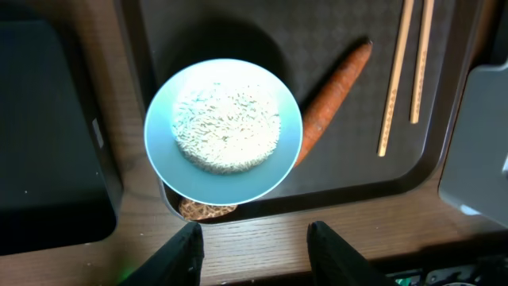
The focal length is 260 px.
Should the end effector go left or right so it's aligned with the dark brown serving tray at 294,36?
It's right for the dark brown serving tray at 294,36.
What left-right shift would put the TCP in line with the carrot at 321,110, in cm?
From here, 5.8 centimeters right.
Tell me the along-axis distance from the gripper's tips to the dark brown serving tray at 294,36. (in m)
Around 0.168 meters forward.
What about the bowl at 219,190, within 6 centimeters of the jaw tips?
nope
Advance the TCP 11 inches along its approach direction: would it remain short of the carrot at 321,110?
nope
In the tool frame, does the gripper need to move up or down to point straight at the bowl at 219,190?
In the gripper frame, pointing straight at the bowl at 219,190 requires the gripper to move down.
